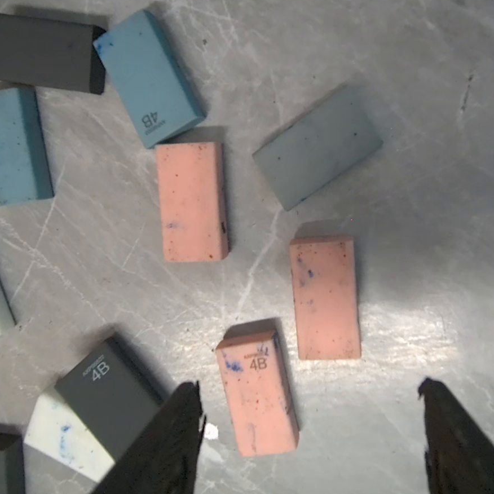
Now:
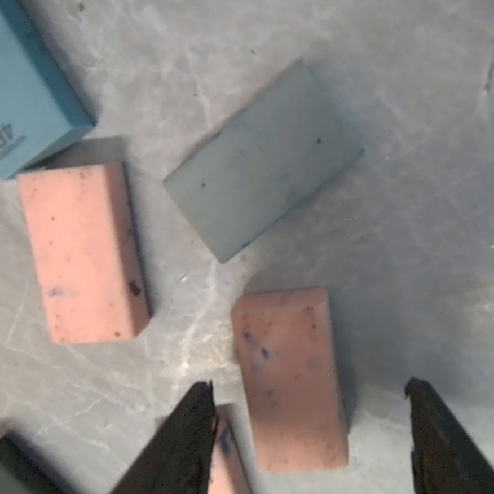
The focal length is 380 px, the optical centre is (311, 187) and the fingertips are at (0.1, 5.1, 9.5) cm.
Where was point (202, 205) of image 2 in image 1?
[277, 171]
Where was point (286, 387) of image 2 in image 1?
[322, 298]
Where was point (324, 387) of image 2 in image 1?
[348, 300]
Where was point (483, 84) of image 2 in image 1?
[460, 106]
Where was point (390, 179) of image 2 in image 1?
[398, 164]
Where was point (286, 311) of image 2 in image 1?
[326, 244]
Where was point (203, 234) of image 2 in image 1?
[275, 190]
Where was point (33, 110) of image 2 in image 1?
[172, 104]
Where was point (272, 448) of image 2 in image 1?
[310, 341]
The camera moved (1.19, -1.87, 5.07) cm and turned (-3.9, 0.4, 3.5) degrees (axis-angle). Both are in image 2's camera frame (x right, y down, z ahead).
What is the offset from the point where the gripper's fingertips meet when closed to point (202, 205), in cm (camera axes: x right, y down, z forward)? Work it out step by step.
In image 1: (277, 171)
Lens distortion: small
Corrected for the turn = (277, 171) rotated by (3.9, -0.4, -3.5) degrees = (272, 147)
Disparity in x = 272 − 202 = 70 px
Pixels from centre = 272 − 311 = -39 px
Depth = (focal length × move right − pixels from centre × move ahead) / disparity = (380 × 1.19 − (-39) × 5.07) / 70 = (452.2 − (-197.73)) / 70 = 649.93 / 70 = 9.3 cm
Right of the camera = (x − centre x) × depth / focal length = (202 − 311) × 9.3 / 380 = -2.7 cm
Down from the camera = (y − centre y) × depth / focal length = (205 − 187) × 9.3 / 380 = 0.4 cm
Offset = (right, down, depth) − fingertips = (-2.7, 0.4, 9.3) − (0.1, 5.1, 9.5) = (-2.8, -4.7, -0.2) cm
Would the fingertips close on that exact spot? no
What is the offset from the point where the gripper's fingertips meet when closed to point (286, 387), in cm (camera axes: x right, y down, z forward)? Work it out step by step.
In image 1: (322, 298)
Lens distortion: small
Corrected for the turn = (322, 298) rotated by (3.9, -0.4, -3.5) degrees = (325, 270)
Disparity in y = 270 − 387 = -117 px
Pixels from centre = 270 − 187 = 83 px
Depth = (focal length × move down − pixels from centre × move ahead) / disparity = (380 × (-1.87) − 83 × 5.07) / (-117) = (-710.6 − 420.81) / (-117) = -1131.41 / (-117) = 9.7 cm
Right of the camera ≈ -0.7 cm
Down from the camera ≈ 4.7 cm
Offset = (right, down, depth) − fingertips = (-0.7, 4.7, 9.7) − (0.1, 5.1, 9.5) = (-0.8, -0.4, 0.2) cm
Would the fingertips close on that exact spot? yes
